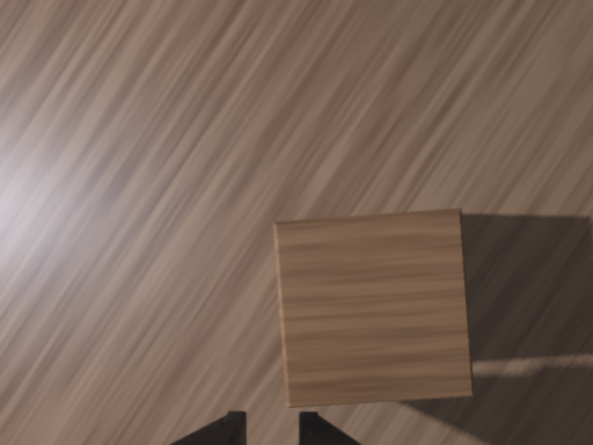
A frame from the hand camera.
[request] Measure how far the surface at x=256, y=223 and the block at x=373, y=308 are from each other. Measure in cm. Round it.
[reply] 8
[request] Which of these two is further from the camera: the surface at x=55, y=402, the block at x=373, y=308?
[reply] surface at x=55, y=402
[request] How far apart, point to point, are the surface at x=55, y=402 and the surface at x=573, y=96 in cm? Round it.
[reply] 29
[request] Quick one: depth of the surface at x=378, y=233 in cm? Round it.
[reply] 11
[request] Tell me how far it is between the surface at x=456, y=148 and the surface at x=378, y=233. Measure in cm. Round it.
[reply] 9
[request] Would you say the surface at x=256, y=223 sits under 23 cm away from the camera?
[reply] yes
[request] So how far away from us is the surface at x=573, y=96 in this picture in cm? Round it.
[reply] 16
